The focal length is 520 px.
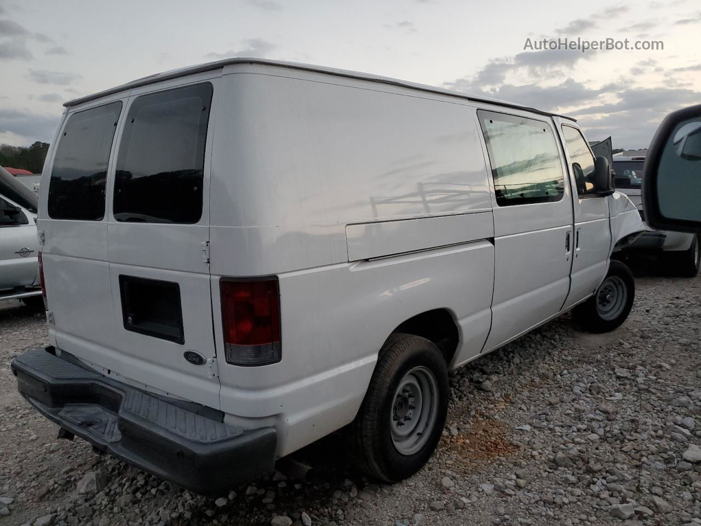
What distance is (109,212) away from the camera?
2672 millimetres

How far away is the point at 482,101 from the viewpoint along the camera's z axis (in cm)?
354

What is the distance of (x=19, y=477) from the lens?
10.4 feet

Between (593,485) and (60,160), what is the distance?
144 inches

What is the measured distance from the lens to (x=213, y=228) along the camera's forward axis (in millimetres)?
2162

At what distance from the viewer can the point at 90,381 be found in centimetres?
278

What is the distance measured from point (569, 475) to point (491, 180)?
1.84 metres

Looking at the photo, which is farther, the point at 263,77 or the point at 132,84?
the point at 132,84

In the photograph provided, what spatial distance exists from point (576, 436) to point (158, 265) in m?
2.84

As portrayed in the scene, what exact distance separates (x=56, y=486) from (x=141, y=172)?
1.95 m

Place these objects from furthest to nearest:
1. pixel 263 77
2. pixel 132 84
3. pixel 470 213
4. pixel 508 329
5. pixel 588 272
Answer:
pixel 588 272 → pixel 508 329 → pixel 470 213 → pixel 132 84 → pixel 263 77

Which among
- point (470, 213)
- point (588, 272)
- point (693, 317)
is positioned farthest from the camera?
point (693, 317)

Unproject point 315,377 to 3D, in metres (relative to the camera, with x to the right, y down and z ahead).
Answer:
(-0.16, 0.52, 2.36)

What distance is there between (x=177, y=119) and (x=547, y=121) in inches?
125

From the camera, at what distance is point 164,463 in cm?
220

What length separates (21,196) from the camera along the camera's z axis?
258 inches

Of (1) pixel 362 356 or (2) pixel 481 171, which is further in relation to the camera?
(2) pixel 481 171

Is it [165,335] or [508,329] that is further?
[508,329]

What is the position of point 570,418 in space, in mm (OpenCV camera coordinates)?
(1567, 1104, 3711)

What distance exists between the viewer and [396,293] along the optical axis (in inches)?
107

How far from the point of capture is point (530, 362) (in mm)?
4770

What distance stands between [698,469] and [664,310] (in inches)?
143

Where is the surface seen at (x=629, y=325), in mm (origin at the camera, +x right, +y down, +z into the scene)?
(3045, 684, 5695)
